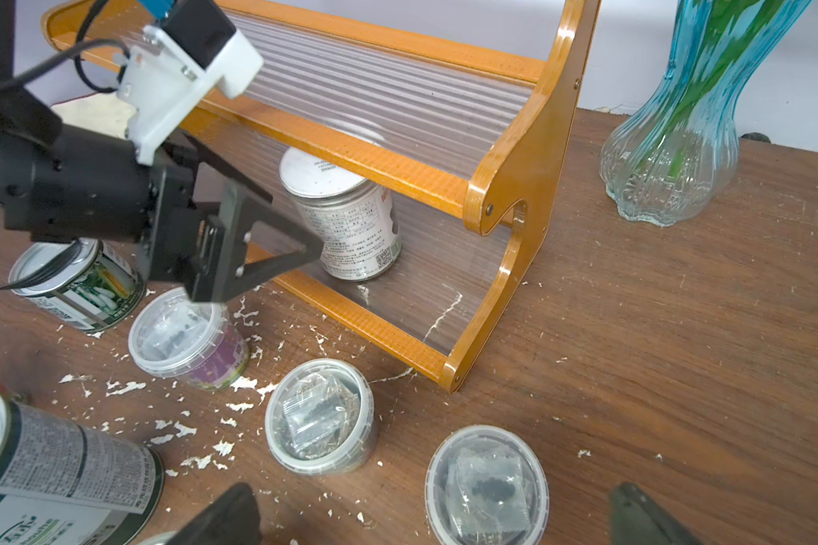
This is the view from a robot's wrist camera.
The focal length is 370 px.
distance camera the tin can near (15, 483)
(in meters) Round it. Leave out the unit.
0.19
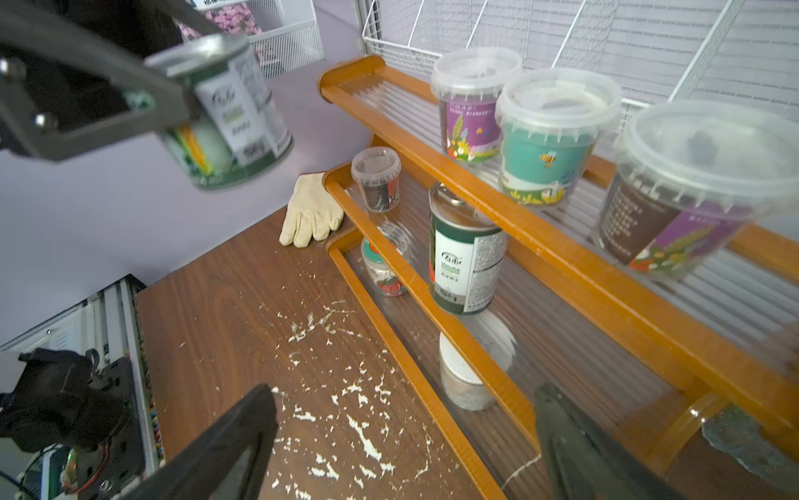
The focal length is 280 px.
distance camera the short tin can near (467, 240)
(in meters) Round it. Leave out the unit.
0.22
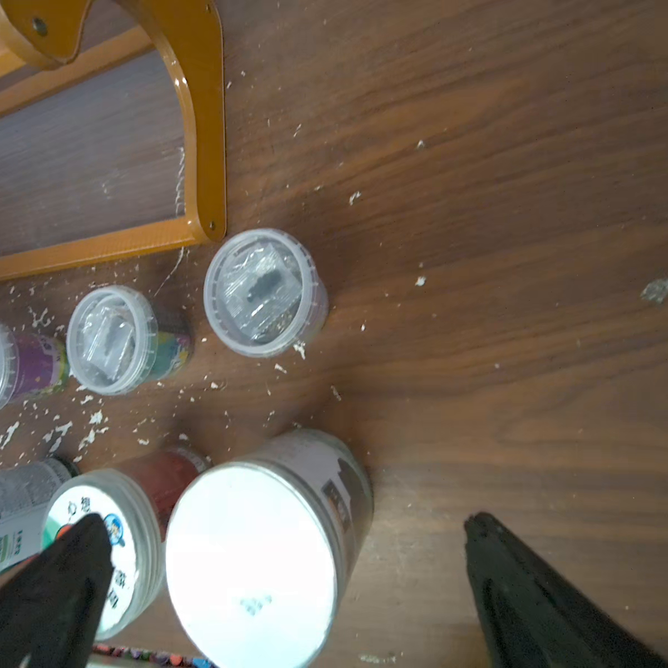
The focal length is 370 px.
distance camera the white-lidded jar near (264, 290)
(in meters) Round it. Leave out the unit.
0.21
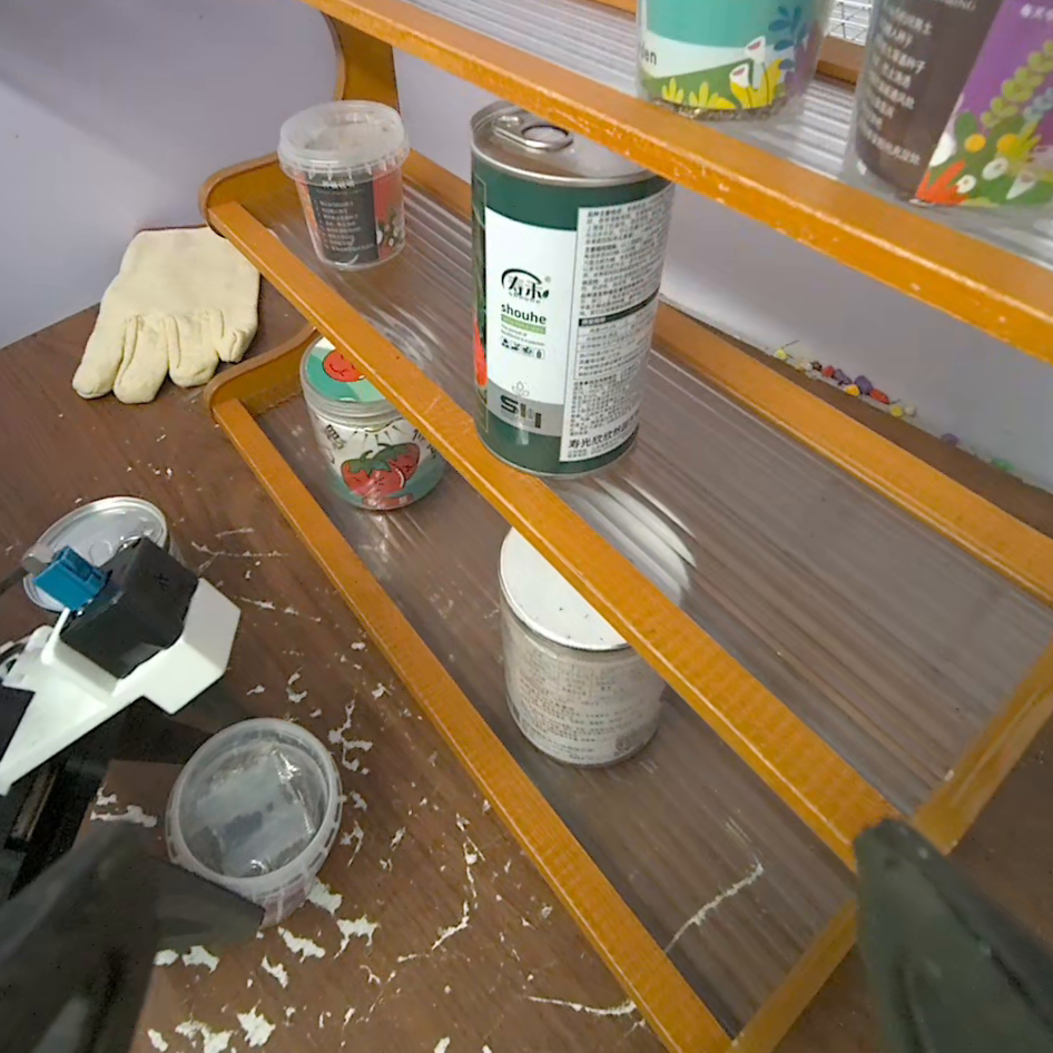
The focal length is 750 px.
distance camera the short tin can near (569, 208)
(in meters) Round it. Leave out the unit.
0.24
